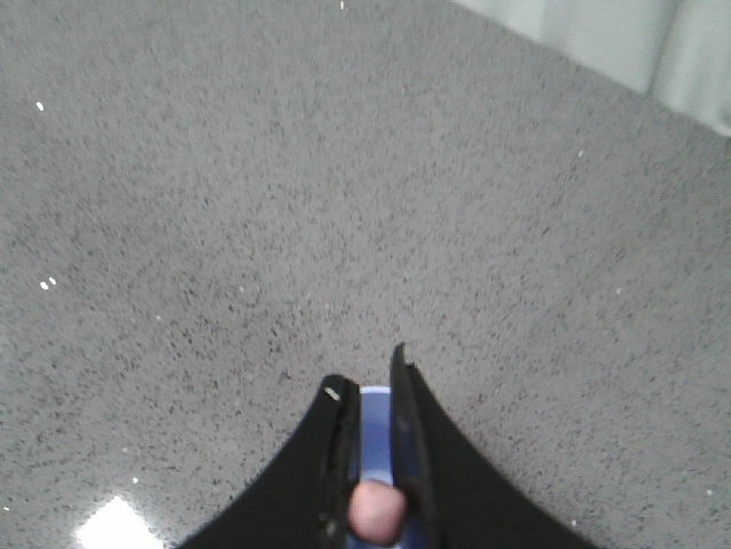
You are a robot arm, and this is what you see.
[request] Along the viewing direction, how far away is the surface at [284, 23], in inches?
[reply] 22.1 in
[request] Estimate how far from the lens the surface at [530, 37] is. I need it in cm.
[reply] 55.1 cm
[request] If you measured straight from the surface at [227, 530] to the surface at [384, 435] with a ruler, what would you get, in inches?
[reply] 1.5 in
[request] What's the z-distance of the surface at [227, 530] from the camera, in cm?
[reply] 6.4 cm
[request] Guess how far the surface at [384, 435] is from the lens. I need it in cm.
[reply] 9.6 cm
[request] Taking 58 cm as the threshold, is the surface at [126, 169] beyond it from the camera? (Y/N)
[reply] N
